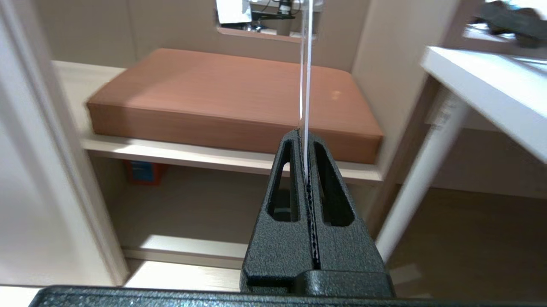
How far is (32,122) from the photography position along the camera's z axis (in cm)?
46.3

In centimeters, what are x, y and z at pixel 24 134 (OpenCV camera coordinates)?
(-43.9, -3.3, 47.8)

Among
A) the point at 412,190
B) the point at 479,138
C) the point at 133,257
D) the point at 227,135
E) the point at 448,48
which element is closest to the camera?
the point at 448,48

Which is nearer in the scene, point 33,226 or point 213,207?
point 33,226

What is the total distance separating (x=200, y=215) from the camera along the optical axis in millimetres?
931

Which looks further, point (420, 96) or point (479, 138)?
point (479, 138)

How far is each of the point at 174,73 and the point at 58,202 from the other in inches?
16.48

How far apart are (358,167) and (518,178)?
3.722 feet

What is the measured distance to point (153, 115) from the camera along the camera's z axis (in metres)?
0.620

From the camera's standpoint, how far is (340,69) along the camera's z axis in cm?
99.1

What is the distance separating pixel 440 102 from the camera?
1.691 ft

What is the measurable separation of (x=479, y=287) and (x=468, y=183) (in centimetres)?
54.2

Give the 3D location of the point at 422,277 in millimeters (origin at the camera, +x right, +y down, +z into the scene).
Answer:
(497, 419, 929)

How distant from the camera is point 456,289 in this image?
0.915 m

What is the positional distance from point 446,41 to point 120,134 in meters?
0.694

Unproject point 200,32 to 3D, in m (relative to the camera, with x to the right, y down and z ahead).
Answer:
(-0.256, -0.414, 0.930)

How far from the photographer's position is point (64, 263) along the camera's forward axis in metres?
0.691

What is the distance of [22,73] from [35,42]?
51 millimetres

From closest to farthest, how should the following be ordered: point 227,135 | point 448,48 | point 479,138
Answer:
point 448,48
point 227,135
point 479,138

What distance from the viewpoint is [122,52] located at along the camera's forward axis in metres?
0.976

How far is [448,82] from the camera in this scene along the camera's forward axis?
401mm

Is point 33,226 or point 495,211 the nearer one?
point 33,226

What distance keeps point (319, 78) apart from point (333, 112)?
23.5 cm
